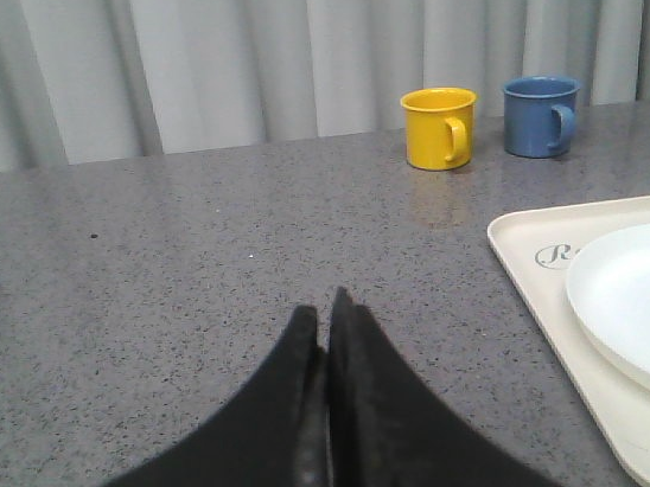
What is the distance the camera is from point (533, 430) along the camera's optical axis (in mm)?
303

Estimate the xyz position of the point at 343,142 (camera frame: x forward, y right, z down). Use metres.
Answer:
(0.720, 0.023, -0.126)

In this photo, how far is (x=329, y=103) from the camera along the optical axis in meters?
0.727

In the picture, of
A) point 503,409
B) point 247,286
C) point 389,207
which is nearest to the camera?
point 503,409

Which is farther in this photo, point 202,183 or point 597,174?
point 202,183

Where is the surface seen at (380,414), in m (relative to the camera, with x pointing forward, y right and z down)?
(0.078, 0.007, 0.023)

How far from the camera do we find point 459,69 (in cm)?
71.0

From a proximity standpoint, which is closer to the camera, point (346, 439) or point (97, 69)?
point (346, 439)

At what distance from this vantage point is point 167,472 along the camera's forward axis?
6.5cm

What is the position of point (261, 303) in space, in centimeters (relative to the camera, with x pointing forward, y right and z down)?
(42.8, -4.6, 4.4)

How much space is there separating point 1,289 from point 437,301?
1.155 ft

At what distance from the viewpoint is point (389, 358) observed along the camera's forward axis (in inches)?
3.80

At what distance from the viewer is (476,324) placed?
0.380 meters

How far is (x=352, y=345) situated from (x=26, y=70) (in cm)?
73.2

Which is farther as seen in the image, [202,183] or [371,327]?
[202,183]

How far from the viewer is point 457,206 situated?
0.531m

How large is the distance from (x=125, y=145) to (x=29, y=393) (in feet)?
1.410

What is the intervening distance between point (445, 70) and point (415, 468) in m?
0.699

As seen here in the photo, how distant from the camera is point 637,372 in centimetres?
30.6

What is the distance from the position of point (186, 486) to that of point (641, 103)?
80.9 cm

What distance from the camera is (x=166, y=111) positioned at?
2.344 feet

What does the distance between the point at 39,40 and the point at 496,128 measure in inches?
21.42

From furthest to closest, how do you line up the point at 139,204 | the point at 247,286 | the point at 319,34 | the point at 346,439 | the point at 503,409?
the point at 319,34 → the point at 139,204 → the point at 247,286 → the point at 503,409 → the point at 346,439
